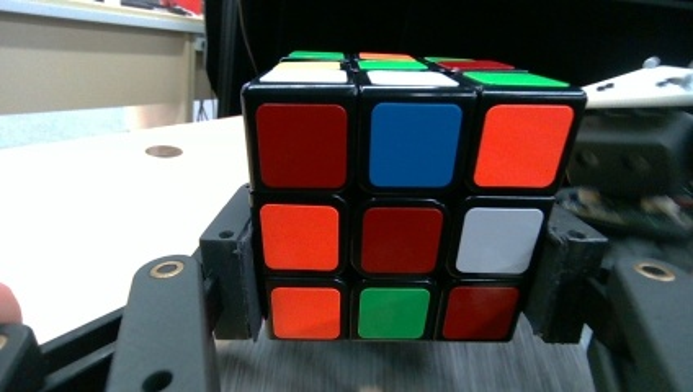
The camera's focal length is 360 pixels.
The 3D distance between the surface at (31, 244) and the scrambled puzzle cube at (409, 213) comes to 333 mm.
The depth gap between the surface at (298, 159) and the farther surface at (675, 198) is 73 mm.
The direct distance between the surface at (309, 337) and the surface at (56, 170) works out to 428 mm.
